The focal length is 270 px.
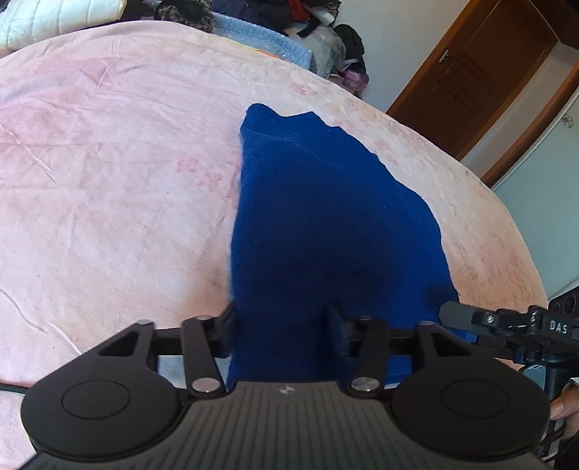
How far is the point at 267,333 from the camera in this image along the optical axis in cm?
13.6

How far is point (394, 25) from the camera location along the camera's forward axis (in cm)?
133.4

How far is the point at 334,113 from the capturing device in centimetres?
40.9

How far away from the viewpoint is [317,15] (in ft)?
3.790

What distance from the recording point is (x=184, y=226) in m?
0.186

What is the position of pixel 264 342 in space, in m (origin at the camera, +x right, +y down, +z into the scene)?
(-0.011, 0.051, 0.133)

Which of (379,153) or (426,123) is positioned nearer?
(379,153)

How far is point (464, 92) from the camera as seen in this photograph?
1.571 metres

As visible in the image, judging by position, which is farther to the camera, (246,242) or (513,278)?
(513,278)

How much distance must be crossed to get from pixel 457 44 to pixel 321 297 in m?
2.251

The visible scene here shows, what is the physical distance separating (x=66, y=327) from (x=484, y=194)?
860mm

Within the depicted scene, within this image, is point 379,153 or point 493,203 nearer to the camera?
point 379,153

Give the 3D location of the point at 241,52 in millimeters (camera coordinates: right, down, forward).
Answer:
(-82, -357, 420)

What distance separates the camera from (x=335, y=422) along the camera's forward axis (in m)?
0.045

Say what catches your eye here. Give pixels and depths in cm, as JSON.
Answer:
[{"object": "blue garment", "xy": [326, 216], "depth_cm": 18.6}, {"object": "pink bed", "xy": [109, 180], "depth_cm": 17.5}]

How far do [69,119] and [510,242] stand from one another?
88.5 centimetres

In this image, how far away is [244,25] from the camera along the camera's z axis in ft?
1.947

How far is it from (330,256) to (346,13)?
1974mm
